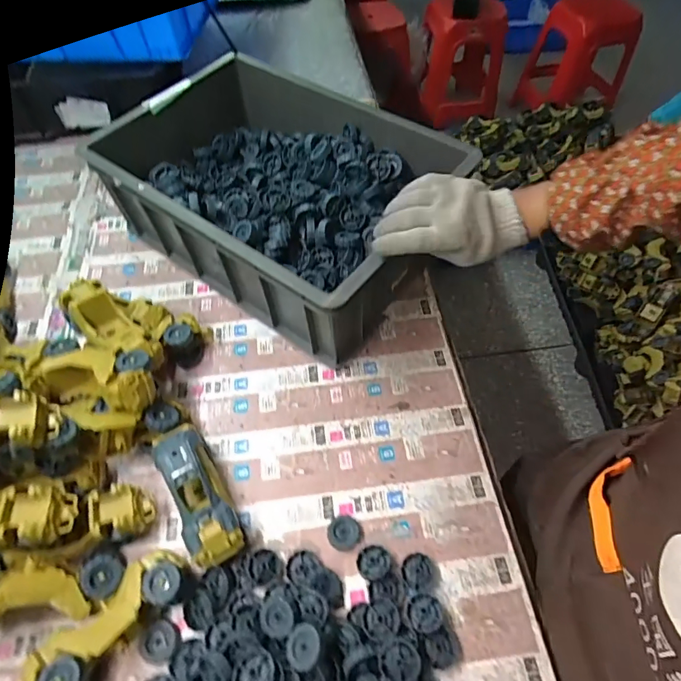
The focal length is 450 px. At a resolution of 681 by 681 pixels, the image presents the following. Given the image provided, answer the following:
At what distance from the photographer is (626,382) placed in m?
1.16

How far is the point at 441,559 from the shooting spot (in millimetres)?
518

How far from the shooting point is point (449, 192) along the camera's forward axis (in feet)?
1.64

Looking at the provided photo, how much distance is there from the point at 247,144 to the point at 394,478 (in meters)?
0.64

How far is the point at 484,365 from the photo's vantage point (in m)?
1.42

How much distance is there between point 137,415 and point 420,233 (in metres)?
0.40

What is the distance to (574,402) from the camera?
135.0cm

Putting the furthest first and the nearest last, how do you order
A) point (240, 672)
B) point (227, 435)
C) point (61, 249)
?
1. point (61, 249)
2. point (227, 435)
3. point (240, 672)

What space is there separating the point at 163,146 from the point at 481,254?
57.6 cm

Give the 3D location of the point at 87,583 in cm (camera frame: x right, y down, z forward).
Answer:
(-25.5, 24.6, 45.1)

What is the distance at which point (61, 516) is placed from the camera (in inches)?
18.50

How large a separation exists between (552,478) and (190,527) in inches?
16.19

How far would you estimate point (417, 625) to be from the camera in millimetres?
468

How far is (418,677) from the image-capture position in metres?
0.43

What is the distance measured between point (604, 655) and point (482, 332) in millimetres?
1143

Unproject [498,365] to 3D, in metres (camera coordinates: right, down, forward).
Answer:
(0.499, 0.080, 1.413)

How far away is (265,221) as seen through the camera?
699mm

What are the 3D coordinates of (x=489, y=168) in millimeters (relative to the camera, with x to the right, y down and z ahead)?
(465, -537, 1397)

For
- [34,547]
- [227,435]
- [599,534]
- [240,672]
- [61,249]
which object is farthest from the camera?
[61,249]

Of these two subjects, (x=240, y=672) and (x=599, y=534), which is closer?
(x=599, y=534)

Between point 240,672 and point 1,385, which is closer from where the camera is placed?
point 240,672

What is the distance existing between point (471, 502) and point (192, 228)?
1.658ft

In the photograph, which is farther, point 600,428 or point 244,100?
point 600,428
